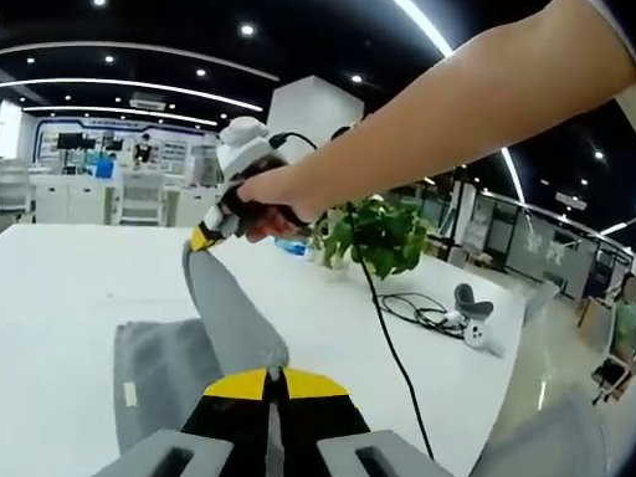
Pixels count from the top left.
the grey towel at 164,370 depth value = 27.9cm
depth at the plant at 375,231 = 78.4cm
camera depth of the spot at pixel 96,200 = 183.9cm
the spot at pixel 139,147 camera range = 477.7cm
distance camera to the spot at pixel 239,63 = 332.5cm
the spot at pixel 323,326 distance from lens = 53.7cm
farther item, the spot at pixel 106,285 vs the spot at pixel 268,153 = The spot at pixel 106,285
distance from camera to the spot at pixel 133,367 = 26.0cm
